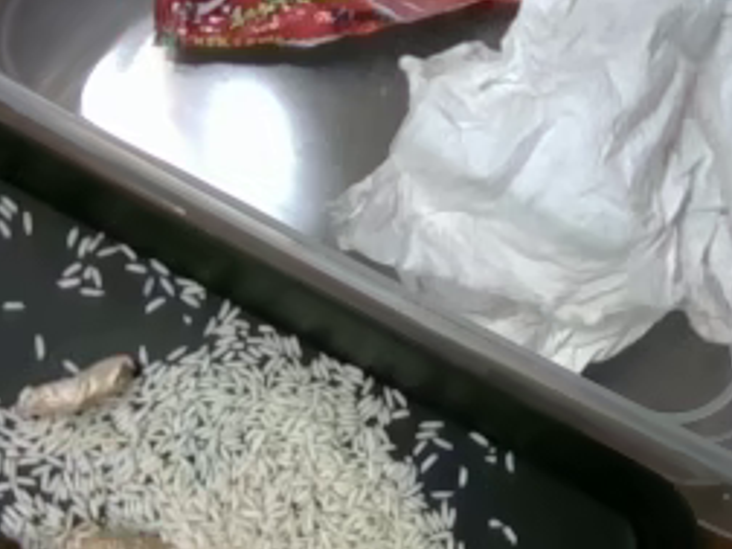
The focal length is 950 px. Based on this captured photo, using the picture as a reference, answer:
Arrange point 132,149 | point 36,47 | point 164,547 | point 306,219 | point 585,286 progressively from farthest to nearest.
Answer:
1. point 36,47
2. point 306,219
3. point 164,547
4. point 585,286
5. point 132,149

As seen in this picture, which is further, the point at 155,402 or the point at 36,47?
the point at 36,47

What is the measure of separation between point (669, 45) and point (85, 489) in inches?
8.41

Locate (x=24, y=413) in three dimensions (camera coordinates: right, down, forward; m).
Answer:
(-0.096, 0.041, 0.301)

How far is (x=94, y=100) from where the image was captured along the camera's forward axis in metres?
0.326

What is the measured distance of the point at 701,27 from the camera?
11.07 inches

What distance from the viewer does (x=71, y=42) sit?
1.087 ft

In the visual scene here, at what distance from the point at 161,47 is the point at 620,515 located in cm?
20.9

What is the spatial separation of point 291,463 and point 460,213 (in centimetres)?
9.0

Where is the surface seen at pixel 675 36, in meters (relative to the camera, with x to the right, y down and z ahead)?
(0.092, -0.072, 0.272)

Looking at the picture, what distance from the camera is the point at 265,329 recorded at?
301mm

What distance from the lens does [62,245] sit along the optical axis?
31.4cm

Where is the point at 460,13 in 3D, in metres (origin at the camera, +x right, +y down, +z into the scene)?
(0.032, -0.087, 0.318)

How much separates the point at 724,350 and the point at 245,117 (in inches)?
6.68

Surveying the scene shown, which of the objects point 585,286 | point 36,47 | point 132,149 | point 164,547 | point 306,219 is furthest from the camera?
point 36,47

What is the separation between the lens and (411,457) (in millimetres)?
288

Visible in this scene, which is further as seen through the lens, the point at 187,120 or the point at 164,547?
the point at 187,120

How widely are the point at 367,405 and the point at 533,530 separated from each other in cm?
6.3

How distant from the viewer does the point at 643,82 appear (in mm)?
263

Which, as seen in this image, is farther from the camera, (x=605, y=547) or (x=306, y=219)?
(x=306, y=219)

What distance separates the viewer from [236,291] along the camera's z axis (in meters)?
0.303

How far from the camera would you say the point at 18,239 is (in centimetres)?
31.5

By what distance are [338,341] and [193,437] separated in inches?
1.98
